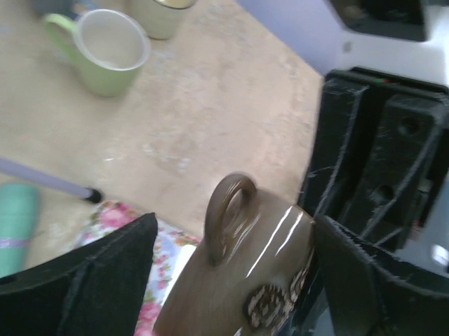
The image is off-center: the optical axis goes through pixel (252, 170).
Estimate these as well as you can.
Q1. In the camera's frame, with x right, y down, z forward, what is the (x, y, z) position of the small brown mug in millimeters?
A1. (-9, 57, 138)

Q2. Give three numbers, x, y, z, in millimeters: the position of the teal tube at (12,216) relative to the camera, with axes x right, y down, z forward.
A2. (-257, 49, 319)

